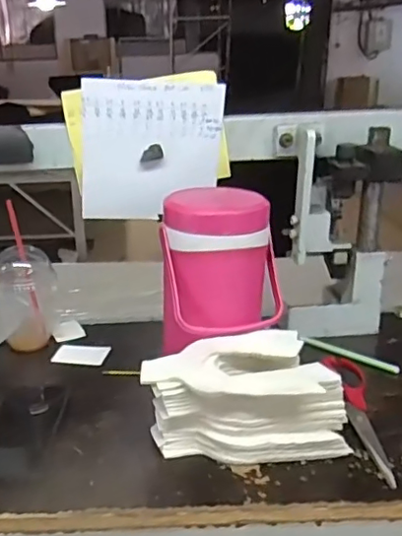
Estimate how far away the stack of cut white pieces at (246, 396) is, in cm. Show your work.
Opposite edges: (139, 380), (342, 382)
Real size ≈ 21.5 cm
Size in pixels = √((342 − 139)² + (382 − 380)²) = 203 px
Focal length ≈ 580 px
Depth = focal length × real size / size in pixels = 580 × 21.5 / 203 = 61.4 cm
